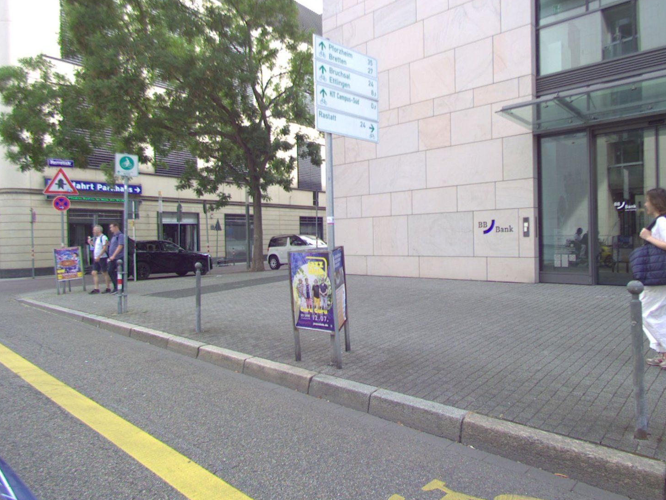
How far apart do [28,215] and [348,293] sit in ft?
78.8

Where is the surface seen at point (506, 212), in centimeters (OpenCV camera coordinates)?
(412, -86, 1058)

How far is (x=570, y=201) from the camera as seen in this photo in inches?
1031

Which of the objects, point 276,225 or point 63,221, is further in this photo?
point 276,225

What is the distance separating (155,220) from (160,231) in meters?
2.01

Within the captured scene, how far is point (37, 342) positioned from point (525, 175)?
32.6ft

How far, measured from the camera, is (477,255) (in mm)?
11152

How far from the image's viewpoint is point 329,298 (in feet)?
16.0

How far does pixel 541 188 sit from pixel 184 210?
24841 mm

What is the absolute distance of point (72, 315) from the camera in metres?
9.89

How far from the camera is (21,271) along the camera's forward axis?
2358cm

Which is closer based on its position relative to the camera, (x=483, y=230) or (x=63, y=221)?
(x=483, y=230)

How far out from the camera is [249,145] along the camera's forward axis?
17629 millimetres

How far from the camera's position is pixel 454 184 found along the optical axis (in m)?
11.5

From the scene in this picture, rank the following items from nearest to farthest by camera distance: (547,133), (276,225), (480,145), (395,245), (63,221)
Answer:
(547,133), (480,145), (395,245), (63,221), (276,225)

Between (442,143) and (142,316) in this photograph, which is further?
(442,143)

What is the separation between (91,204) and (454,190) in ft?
71.8

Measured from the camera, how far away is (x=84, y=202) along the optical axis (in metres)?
25.6

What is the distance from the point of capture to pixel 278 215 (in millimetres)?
36645

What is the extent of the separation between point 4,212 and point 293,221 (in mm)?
19356

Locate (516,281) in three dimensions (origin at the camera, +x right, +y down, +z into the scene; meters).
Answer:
(4.29, 0.71, 10.47)

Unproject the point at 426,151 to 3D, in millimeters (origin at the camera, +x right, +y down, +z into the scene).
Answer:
(2513, -2548, 12063)

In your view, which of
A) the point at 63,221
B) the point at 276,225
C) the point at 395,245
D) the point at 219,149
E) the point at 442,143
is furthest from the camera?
the point at 276,225
